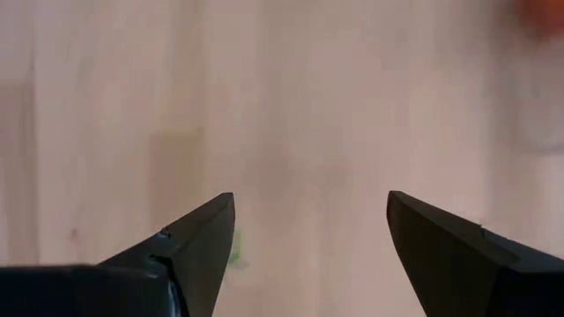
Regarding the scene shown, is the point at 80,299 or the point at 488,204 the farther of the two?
the point at 488,204

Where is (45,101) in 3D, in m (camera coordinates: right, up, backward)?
(-0.196, 0.048, -0.235)

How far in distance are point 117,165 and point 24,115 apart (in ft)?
0.284

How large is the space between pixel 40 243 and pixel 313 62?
274mm

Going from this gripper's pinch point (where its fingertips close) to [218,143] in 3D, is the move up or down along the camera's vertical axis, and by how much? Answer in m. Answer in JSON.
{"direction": "up", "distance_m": 0.031}

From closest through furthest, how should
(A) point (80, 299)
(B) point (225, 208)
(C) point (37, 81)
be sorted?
1. (A) point (80, 299)
2. (B) point (225, 208)
3. (C) point (37, 81)

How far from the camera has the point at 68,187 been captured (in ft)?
0.776

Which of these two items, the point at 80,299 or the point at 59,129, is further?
the point at 59,129

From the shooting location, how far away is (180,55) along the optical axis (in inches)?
9.30

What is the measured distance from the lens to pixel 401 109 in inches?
9.47

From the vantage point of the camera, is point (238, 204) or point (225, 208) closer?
point (225, 208)

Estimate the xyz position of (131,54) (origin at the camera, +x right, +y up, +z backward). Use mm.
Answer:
(-124, 87, -235)

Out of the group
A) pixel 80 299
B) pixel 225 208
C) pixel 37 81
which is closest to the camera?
pixel 80 299

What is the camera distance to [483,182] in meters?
0.243

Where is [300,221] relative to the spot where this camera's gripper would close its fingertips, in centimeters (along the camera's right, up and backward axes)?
(0.5, -3.4, -13.2)

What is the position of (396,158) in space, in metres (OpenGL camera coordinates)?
(0.096, 0.000, -0.241)

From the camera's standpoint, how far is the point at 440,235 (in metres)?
0.075

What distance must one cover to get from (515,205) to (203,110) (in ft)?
0.912

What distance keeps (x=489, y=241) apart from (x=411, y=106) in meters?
0.196

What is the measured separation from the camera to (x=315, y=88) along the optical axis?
0.239 m

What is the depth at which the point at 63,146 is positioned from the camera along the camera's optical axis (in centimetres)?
23.6

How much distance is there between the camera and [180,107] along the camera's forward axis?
0.237 m

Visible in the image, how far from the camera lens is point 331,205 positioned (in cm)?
24.1

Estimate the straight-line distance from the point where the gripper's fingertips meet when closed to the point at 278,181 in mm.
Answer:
131

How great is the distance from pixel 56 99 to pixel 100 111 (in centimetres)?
3.8

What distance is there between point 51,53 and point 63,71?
1.8 centimetres

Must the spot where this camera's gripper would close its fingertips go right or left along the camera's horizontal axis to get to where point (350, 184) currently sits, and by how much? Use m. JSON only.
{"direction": "right", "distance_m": 0.047}
